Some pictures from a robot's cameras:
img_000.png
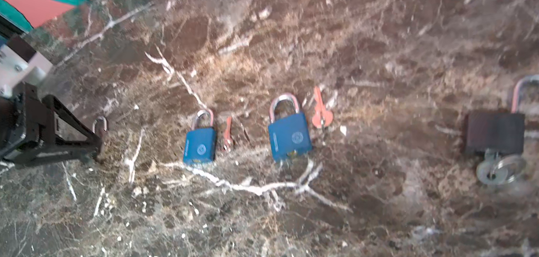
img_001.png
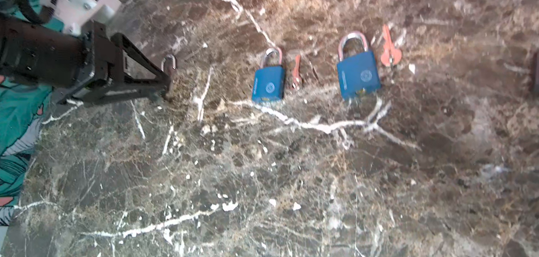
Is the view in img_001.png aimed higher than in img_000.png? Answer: no
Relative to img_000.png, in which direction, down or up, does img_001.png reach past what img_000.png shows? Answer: down
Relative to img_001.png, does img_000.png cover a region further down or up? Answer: up
